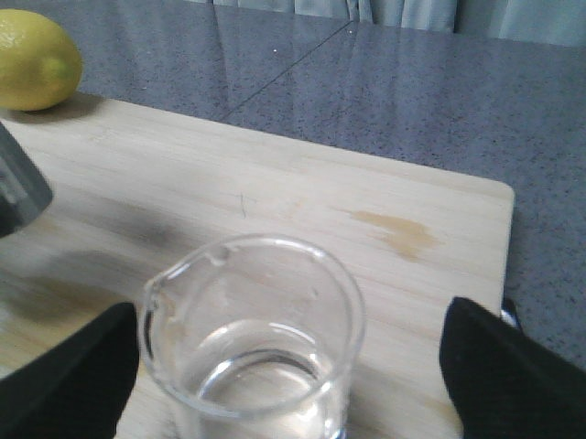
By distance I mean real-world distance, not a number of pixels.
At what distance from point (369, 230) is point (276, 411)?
0.330ft

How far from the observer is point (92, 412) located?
9.0 cm

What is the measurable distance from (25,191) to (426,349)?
14.9 cm

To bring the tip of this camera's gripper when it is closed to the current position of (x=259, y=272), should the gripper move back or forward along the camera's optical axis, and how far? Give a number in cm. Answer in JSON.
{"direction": "forward", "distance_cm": 1.9}

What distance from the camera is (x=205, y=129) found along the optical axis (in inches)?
11.51

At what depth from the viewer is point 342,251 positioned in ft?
0.654

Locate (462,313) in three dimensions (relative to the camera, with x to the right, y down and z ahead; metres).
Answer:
(0.038, 0.024, 0.103)

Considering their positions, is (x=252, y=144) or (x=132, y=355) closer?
(x=132, y=355)

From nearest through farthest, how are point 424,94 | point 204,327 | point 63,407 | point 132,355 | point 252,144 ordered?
1. point 63,407
2. point 132,355
3. point 204,327
4. point 252,144
5. point 424,94

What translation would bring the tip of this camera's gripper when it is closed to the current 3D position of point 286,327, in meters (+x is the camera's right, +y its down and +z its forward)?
(-0.004, 0.011, 0.045)

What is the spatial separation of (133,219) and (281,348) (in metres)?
0.106

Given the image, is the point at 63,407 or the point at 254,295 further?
the point at 254,295

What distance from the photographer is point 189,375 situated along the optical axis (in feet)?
0.453

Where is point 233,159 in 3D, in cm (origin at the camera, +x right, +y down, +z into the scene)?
(-3.7, -3.0, 26.3)

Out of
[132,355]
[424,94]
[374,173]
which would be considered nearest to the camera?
[132,355]

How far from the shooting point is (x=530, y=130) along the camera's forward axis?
32.5cm

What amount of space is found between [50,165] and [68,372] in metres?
0.207

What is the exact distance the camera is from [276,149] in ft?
0.892

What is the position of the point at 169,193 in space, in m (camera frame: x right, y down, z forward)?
(-0.066, -0.009, 0.236)

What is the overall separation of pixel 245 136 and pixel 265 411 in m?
0.186

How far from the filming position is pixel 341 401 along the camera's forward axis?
0.470ft

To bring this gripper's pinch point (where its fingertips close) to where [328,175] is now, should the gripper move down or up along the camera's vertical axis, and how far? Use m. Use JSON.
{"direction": "up", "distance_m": 0.051}

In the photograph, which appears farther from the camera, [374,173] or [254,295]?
[374,173]

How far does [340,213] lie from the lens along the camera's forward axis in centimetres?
22.1

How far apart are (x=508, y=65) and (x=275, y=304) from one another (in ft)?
1.243

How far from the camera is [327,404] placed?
142 millimetres

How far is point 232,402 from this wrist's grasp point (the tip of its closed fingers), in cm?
4.4
